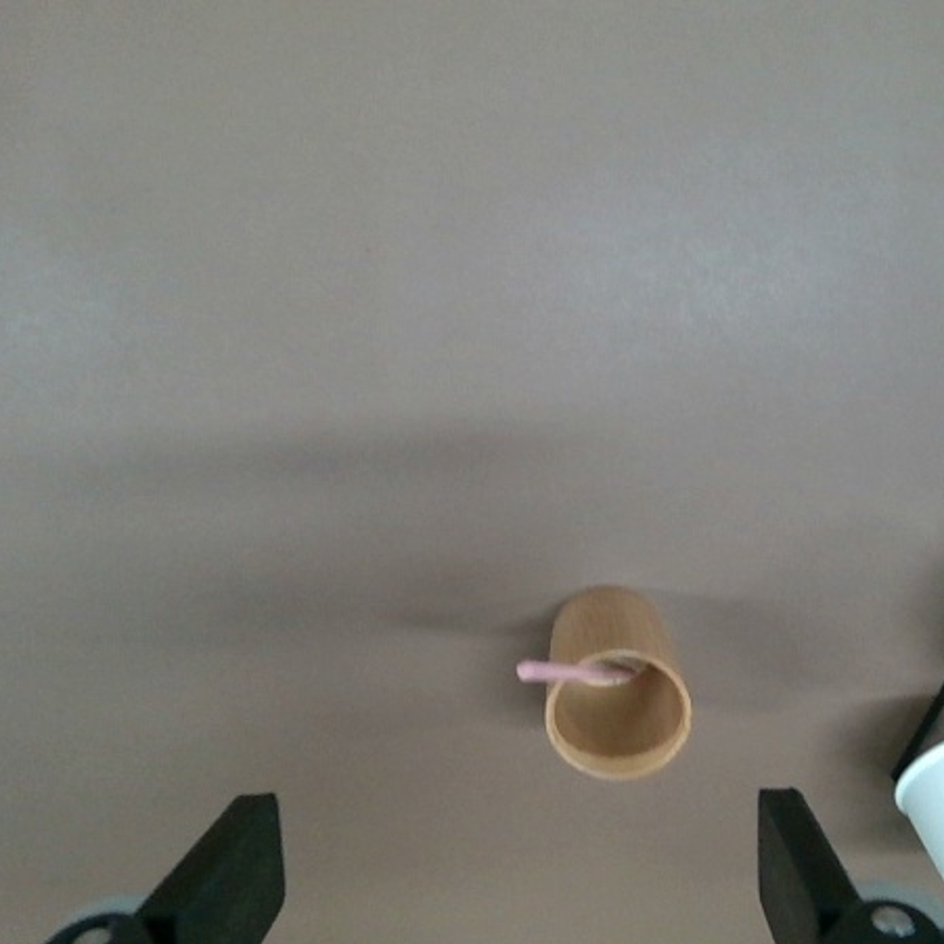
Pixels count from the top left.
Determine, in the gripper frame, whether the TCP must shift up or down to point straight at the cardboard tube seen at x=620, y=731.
Down.
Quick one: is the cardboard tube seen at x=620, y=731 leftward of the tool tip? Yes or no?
No.
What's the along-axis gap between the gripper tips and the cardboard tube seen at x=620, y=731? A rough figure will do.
33 cm.
